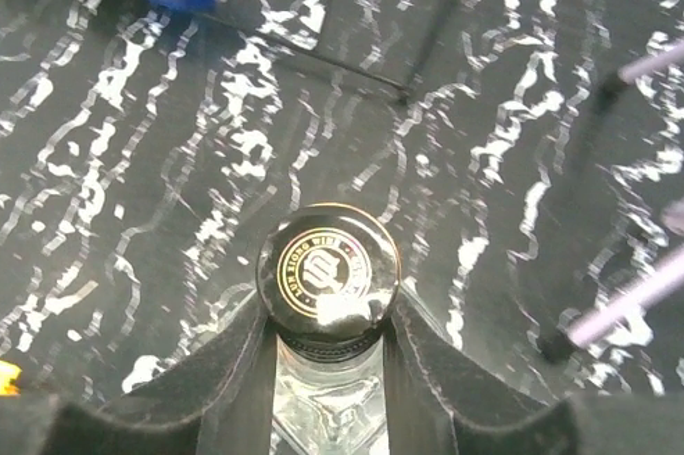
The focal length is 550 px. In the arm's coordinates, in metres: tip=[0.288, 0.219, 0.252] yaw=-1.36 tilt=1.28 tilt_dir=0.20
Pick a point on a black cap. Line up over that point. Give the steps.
Black cap: pixel (329, 268)
Going straight down, the gripper lands at: (332, 305)
Error right in the picture ≈ -0.001 m
Error up in the picture ≈ 0.001 m
Picture right, in the arm's axes = (cos(yaw), sin(yaw)) = (cos(-1.36), sin(-1.36)) = (0.209, -0.978)
Picture up, in the arm's axes = (-sin(yaw), cos(yaw)) = (0.978, 0.209)
Move = error right × picture right + error up × picture up = -0.001 × (0.209, -0.978) + 0.001 × (0.978, 0.209) = (0.001, 0.001) m
Goal = tip + move = (0.288, 0.219) + (0.001, 0.001) = (0.289, 0.220) m
Length of the move = √(0.001² + 0.001²) = 0.001 m
Lined up already (within 0.02 m)? 0.001 < 0.02, so yes
